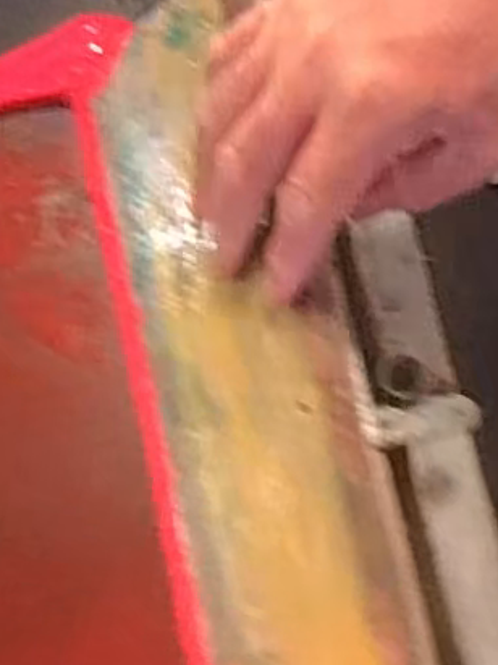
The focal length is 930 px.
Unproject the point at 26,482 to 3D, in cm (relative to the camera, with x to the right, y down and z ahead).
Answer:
(-10.8, 7.3, 44.8)

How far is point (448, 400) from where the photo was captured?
1.326ft

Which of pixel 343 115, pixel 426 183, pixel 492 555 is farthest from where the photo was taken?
pixel 492 555

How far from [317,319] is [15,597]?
197 millimetres

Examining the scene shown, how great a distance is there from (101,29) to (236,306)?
18.9 cm

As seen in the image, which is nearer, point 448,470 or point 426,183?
point 426,183

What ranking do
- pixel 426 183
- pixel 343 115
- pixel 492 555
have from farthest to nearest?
pixel 492 555, pixel 426 183, pixel 343 115

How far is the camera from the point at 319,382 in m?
0.366

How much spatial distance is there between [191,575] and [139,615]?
46 millimetres

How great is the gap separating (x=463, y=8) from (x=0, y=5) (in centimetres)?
28.8

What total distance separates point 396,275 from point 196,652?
214mm

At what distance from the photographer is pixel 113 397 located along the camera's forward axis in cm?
45.7

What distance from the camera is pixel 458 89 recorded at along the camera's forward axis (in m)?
0.319

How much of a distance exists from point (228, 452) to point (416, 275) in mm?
152

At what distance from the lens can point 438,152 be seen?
1.137ft

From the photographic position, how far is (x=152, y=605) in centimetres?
43.2

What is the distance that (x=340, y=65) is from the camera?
314 mm

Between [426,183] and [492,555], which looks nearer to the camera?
[426,183]

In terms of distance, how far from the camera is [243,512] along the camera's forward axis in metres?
0.387

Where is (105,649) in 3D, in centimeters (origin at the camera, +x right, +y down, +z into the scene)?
(-6.7, 14.8, 42.4)

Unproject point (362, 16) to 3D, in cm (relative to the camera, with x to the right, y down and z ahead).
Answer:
(3.8, -10.3, 31.9)

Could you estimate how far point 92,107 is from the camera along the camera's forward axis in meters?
0.468
